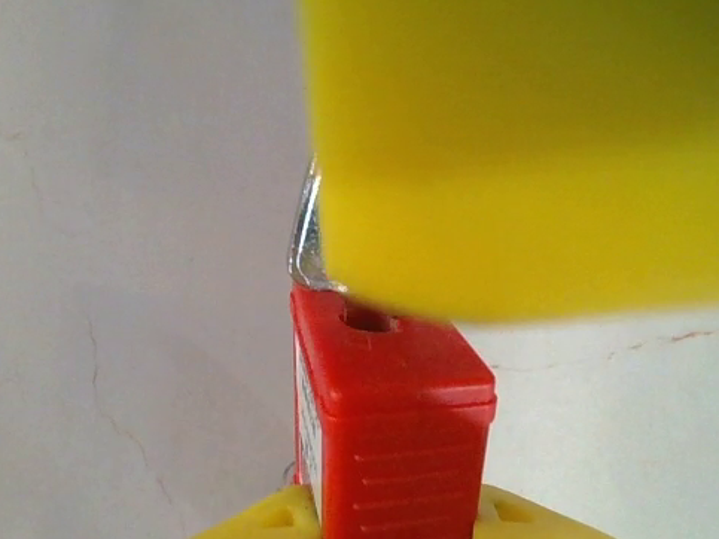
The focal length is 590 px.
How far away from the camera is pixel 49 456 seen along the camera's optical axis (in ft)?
1.314

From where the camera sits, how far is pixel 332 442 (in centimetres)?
6.3

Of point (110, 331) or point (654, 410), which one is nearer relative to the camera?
point (654, 410)

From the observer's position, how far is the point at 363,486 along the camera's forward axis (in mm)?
65

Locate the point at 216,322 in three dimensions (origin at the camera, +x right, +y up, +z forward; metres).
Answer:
(-0.083, -0.031, 0.344)

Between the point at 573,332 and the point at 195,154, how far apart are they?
266 mm

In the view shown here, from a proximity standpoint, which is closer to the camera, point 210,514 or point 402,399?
point 402,399

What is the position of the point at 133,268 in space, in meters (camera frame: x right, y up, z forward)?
(-0.150, 0.000, 0.395)

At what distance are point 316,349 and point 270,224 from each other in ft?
0.897

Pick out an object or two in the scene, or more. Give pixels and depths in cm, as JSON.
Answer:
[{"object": "red ribbed plastic padlock", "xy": [393, 439], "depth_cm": 6.4}]

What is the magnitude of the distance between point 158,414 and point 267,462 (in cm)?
8.9

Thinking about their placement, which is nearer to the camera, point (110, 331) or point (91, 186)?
point (110, 331)

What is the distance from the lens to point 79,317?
41.6 centimetres

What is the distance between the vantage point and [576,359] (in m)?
0.232

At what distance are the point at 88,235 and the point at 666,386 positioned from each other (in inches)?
15.19

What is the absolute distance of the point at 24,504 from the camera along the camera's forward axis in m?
0.404

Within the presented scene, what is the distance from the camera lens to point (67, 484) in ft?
1.259

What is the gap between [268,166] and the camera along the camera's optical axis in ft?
1.145
